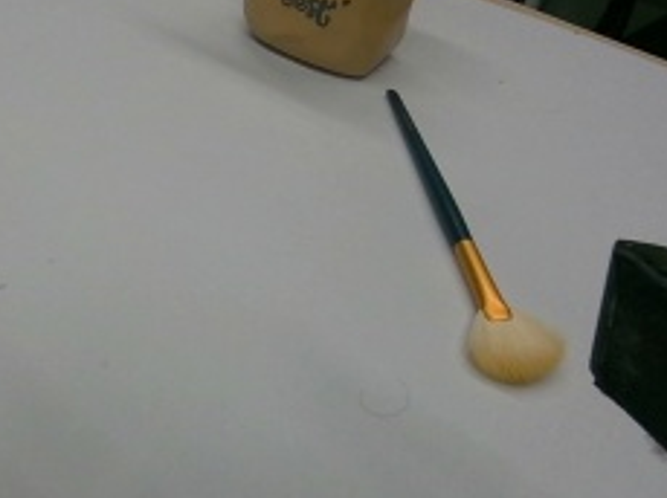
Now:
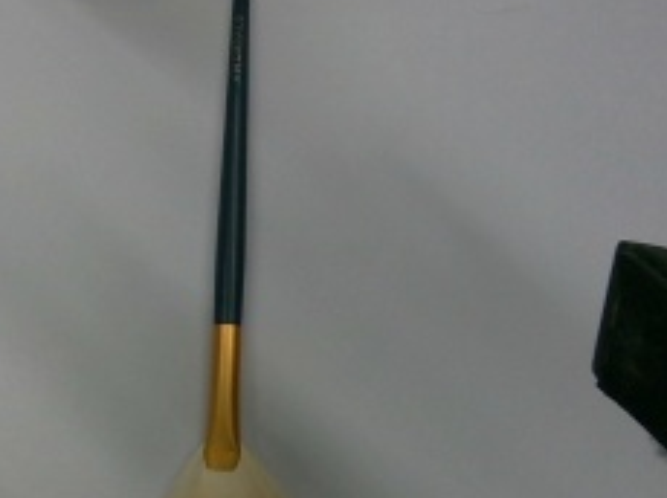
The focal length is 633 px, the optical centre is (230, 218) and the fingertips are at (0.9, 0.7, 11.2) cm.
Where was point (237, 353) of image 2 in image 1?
[478, 256]
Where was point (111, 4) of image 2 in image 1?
[311, 100]
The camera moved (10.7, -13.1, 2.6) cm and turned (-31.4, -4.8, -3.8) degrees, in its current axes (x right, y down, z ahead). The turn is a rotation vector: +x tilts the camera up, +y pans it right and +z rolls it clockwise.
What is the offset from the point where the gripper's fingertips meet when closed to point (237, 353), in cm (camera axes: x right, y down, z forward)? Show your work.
Same point in image 1: (478, 256)
Lens distortion: small
Without the rotation = (478, 256) rotated by (31.4, 4.8, 3.8) degrees = (588, -101)
Shift in y = -101 - 353 = -454 px
Pixels from centre = -101 - 218 = -319 px
Depth = (focal length * move down - pixels from centre * move ahead) / shift = (633 * (-13.1) - (-319) * 2.6) / (-454) = (-8292.3 - (-829.4)) / (-454) = -7462.9 / (-454) = 16.4 cm
Right of the camera = (x - centre x) * depth / focal length = (237 - 230) * 16.4 / 633 = 0.2 cm
Down from the camera = (y - centre y) * depth / focal length = (353 - 218) * 16.4 / 633 = 3.5 cm
From the fingertips = (right, down, depth) - fingertips = (0.2, 3.5, 16.4) - (0.9, 0.7, 11.2) = (-0.7, 2.8, 5.2) cm
Between the fingers? no
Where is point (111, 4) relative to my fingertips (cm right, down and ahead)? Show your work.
Same point in image 1: (311, 100)
Lens distortion: small
Without the rotation = (311, 100) rotated by (31.4, 4.8, 3.8) degrees = (427, -347)
Shift in y = -347 - 4 = -351 px
Pixels from centre = -347 - 218 = -565 px
Depth = (focal length * move down - pixels from centre * move ahead) / shift = (633 * (-13.1) - (-565) * 2.6) / (-351) = (-8292.3 - (-1469)) / (-351) = -6823.3 / (-351) = 19.4 cm
Right of the camera = (x - centre x) * depth / focal length = (111 - 230) * 19.4 / 633 = -3.6 cm
Down from the camera = (y - centre y) * depth / focal length = (4 - 218) * 19.4 / 633 = -6.6 cm
From the fingertips = (right, down, depth) - fingertips = (-3.6, -6.6, 19.4) - (0.9, 0.7, 11.2) = (-4.5, -7.3, 8.2) cm
Between the fingers? no
